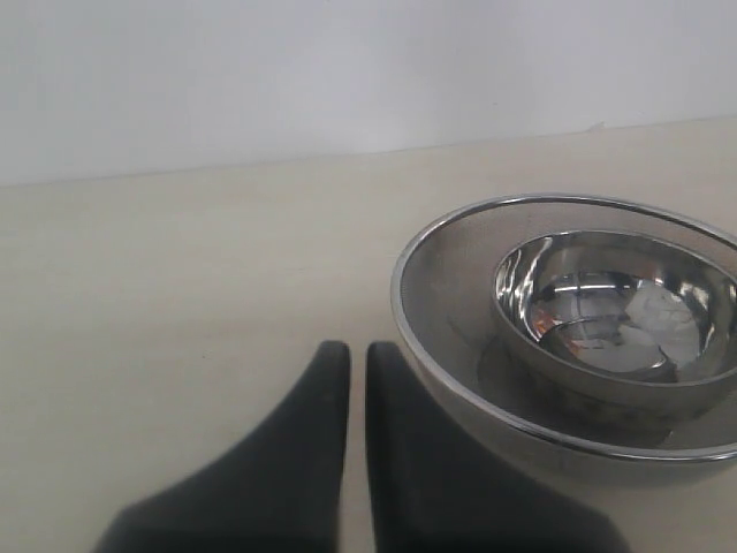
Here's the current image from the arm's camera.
Operator: What's the depth to point [38, 196]? Answer in inches. Just the number.
Robot: 24.1
Operator: At what distance from the camera does point [392, 389] appear? Answer in inches. Just the number.
Robot: 3.6
Operator: Give me the direct distance from point [460, 456] to point [392, 389]. Answer in inches. Just the number.
Robot: 0.8
Operator: Distance between point [38, 196] and point [65, 368] please
Answer in inches. Just the number.
Robot: 11.9
Operator: how far is it point [85, 171] to point [302, 462]
Answer in inches. Just the number.
Robot: 25.9
